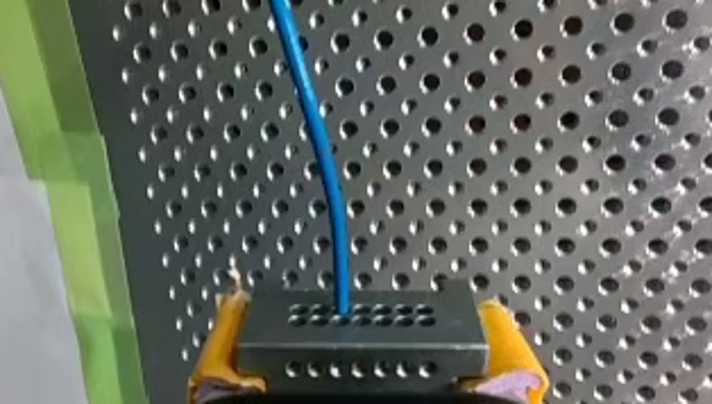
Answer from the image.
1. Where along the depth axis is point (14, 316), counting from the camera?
42.2 centimeters
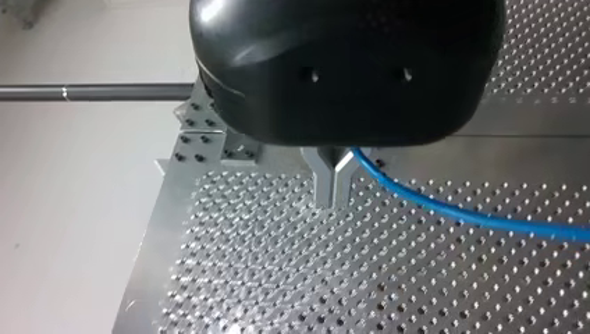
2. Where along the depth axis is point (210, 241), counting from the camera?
50.8 centimeters
